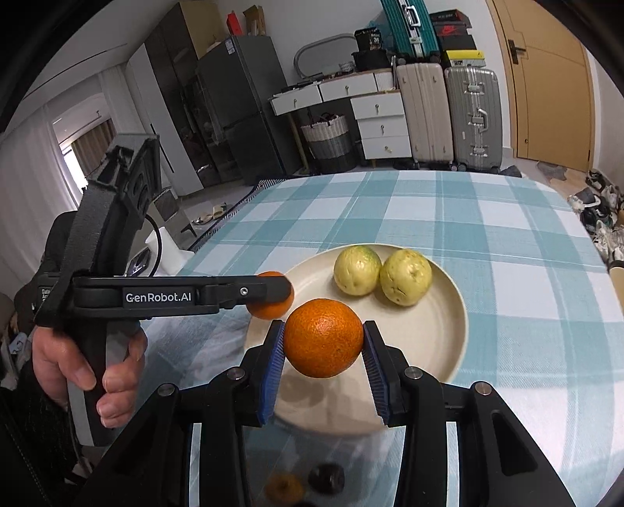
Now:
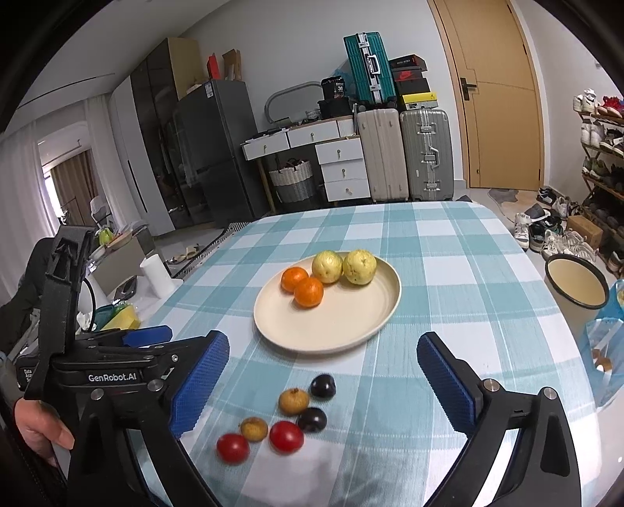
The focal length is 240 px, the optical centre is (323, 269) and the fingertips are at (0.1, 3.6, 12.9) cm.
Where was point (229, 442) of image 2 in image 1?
out of view
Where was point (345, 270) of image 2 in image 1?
[384, 282]
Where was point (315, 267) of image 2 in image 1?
[338, 272]
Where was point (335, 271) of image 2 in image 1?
[369, 282]
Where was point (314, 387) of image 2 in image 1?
[314, 479]
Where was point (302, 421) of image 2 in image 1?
out of view
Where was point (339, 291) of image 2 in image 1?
[372, 311]
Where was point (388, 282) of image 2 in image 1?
[446, 306]
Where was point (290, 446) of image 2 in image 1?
out of view
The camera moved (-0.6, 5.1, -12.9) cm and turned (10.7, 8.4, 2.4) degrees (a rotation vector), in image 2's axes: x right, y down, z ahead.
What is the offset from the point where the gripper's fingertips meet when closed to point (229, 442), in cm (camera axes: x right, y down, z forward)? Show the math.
Match in image 1: out of view, so can't triangulate
Depth ≈ 16.2 cm
Right of the camera ≈ -8.4 cm
Down from the camera ≈ 15.5 cm
From the fingertips = (right, down, depth) − fingertips = (-8.4, 15.5, 16.2) − (0.1, 3.6, 12.9) = (-8.5, 11.9, 3.3) cm
Between the fingers? no
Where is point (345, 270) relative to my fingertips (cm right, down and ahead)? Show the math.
Match in image 1: (384, 282)
Lens distortion: small
With the camera's turn undone = (384, 282) rotated by (-10.7, -8.4, -2.4) degrees = (350, 325)
Shift in y = 325 − 270 = 55 px
Pixels from centre = 325 − 269 = 56 px
Depth = (focal length × move down − pixels from centre × move ahead) / shift = (240 × 5.1 − 56 × (-12.9)) / 55 = (1224 − (-722.4)) / 55 = 1946.4 / 55 = 35.4 cm
Right of the camera = (x − centre x) × depth / focal length = (345 − 323) × 35.4 / 240 = 3.2 cm
Down from the camera = (y − centre y) × depth / focal length = (270 − 269) × 35.4 / 240 = 0.1 cm
From the fingertips = (right, down, depth) − fingertips = (3.2, 0.1, 35.4) − (0.1, 3.6, 12.9) = (3.1, -3.5, 22.5) cm
Between the fingers? no
